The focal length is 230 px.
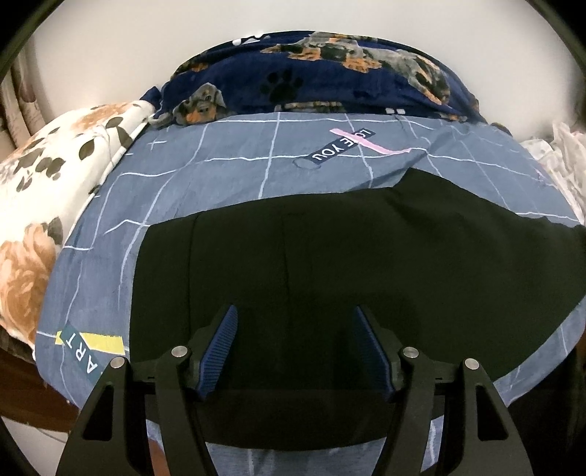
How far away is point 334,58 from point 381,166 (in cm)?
27.3

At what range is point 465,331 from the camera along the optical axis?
0.415 feet

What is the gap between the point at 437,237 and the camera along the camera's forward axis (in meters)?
0.17

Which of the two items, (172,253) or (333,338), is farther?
(172,253)

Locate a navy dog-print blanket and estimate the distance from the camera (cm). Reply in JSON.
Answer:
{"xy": [330, 81], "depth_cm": 32.7}

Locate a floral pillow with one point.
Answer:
(44, 190)

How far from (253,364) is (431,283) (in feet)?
0.46

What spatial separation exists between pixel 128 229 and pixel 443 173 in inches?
15.97

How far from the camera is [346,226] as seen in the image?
16.5 cm

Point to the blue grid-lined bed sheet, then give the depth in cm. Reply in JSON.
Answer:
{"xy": [227, 176], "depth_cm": 25.7}

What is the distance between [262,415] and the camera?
0.09m

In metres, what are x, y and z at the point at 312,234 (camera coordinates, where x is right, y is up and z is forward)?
(0.014, 0.009, 0.158)

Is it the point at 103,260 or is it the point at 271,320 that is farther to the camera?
the point at 103,260

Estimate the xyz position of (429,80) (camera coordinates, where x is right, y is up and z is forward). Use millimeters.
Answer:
(299, 367, 320)

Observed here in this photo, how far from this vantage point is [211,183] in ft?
0.82

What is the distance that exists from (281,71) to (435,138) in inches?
12.09

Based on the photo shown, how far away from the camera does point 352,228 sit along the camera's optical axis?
0.17 m

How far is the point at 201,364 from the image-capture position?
65 mm

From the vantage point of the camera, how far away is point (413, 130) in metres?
0.33

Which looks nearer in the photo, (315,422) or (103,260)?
(315,422)
